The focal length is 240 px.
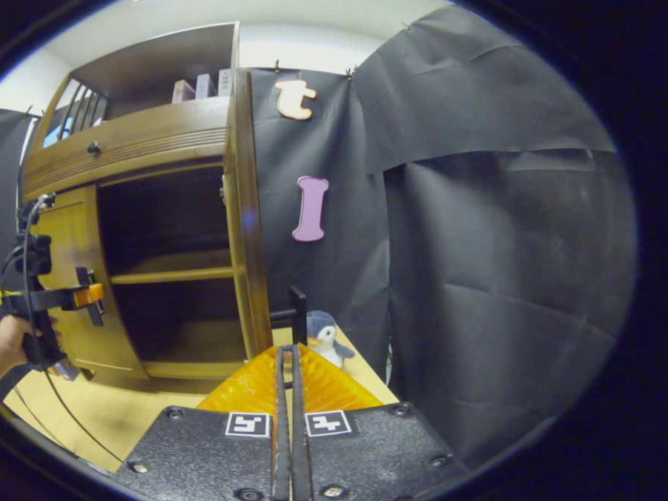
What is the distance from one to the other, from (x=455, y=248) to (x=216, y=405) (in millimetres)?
675

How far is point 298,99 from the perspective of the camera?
0.92m

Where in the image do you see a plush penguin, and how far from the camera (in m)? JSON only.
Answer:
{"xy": [323, 334], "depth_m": 0.496}

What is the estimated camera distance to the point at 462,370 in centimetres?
56.4

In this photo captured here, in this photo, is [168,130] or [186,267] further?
[186,267]

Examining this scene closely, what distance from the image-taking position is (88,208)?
0.848ft

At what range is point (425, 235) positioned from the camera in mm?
716

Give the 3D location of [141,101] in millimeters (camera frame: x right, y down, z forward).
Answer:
(-693, -679, 515)

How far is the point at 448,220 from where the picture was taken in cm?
63.0

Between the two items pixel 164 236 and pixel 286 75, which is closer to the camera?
pixel 164 236

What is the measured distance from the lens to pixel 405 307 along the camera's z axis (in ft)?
2.94

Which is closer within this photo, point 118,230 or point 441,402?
point 118,230

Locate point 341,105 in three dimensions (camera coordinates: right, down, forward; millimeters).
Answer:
(78, -804, 983)

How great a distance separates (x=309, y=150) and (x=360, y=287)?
0.73 metres

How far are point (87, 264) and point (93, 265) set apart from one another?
0.063 feet

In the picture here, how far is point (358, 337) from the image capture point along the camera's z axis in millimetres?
1101

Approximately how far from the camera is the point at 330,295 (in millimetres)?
1083

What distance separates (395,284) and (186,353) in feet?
2.66
